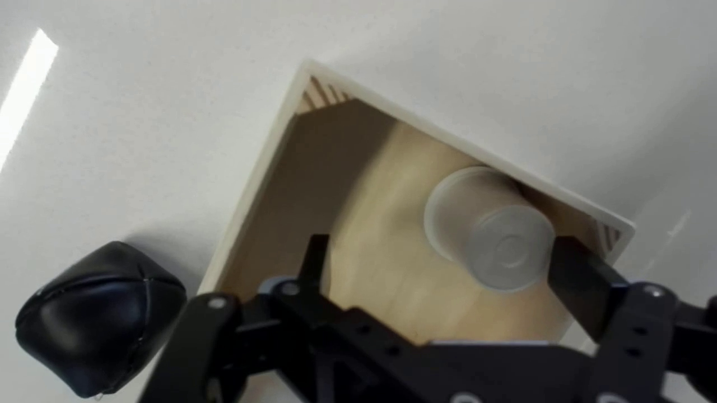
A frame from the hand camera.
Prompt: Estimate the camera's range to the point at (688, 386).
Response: Close to 25 centimeters.

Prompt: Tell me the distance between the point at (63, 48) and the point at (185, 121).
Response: Straight line: 6 centimeters.

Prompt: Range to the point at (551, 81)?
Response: 20 centimeters.

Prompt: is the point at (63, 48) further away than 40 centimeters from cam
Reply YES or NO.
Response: NO.

